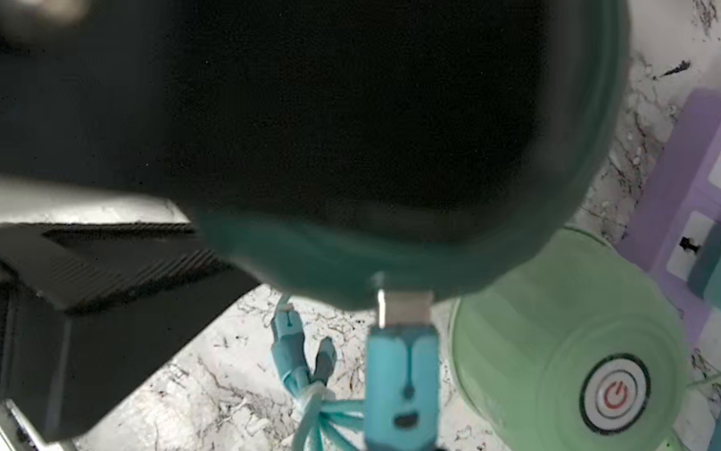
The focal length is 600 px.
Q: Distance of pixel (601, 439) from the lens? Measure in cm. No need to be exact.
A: ~22 centimetres
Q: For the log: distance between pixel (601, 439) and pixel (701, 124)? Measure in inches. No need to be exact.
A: ~7 inches
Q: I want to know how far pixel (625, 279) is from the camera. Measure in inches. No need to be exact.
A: ~9 inches
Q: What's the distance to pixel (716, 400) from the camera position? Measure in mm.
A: ~380 millimetres
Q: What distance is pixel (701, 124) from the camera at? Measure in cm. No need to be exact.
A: ~31 centimetres
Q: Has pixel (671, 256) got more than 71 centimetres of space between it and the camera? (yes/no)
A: no
